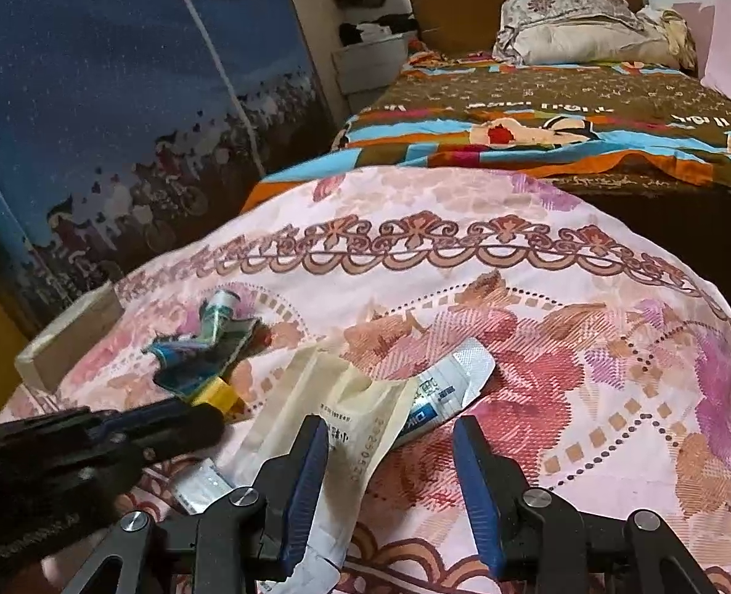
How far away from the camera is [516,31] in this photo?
1407 mm

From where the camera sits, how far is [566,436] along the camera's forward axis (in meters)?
0.102

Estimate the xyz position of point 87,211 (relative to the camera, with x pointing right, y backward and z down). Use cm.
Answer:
(-62.6, -67.3, -20.6)

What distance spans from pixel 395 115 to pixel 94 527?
95.3 centimetres

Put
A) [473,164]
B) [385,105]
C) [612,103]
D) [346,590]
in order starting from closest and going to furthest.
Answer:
[346,590], [473,164], [612,103], [385,105]

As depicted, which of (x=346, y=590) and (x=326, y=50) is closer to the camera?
(x=346, y=590)

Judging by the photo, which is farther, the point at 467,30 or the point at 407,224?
the point at 467,30

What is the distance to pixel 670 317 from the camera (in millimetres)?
119

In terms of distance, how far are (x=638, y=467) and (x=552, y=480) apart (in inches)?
1.12

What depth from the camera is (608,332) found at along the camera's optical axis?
12.2 cm

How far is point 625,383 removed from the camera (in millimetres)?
106

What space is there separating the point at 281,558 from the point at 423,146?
1.873 feet

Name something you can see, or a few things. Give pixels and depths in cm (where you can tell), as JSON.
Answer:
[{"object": "bed", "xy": [561, 119], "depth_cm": 68.2}, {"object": "pillow", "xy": [567, 27], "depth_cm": 124.5}, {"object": "blue patterned wardrobe", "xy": [99, 76]}, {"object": "pink floral cloth", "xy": [572, 311], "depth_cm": 13.6}, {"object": "cream paper sachet", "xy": [326, 409]}]

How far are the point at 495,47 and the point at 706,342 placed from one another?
2.097 metres

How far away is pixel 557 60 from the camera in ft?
4.214

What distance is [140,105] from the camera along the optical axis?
762 millimetres

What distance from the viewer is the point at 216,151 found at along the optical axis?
1.026 m

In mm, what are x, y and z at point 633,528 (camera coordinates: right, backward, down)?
(57, -54, 48)
